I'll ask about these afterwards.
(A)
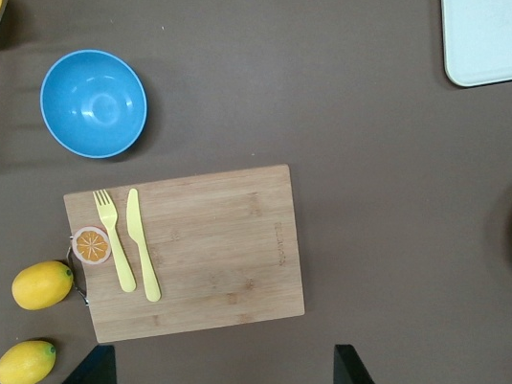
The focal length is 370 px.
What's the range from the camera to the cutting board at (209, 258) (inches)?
22.1 inches or so.
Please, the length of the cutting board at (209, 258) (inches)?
I'd say 13.2 inches.
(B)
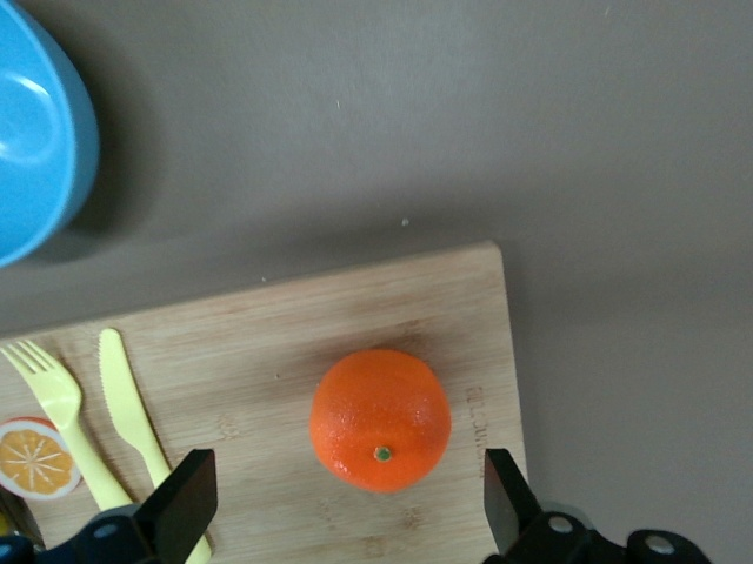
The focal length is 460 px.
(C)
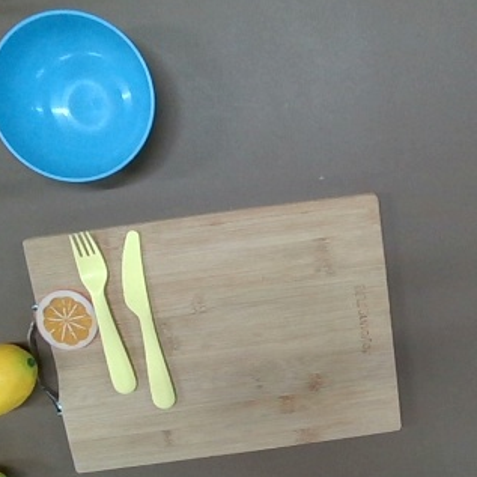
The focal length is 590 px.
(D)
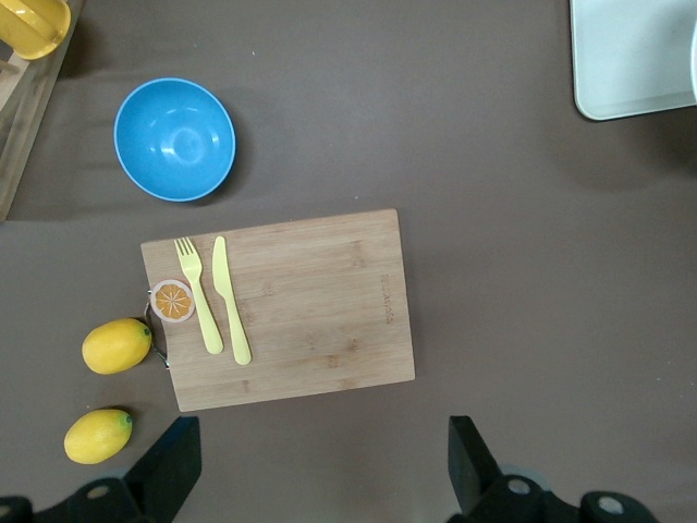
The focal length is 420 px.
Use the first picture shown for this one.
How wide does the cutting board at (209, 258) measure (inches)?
Close to 9.3 inches.
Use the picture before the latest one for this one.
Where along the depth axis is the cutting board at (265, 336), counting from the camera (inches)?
Depth: 22.1 inches.
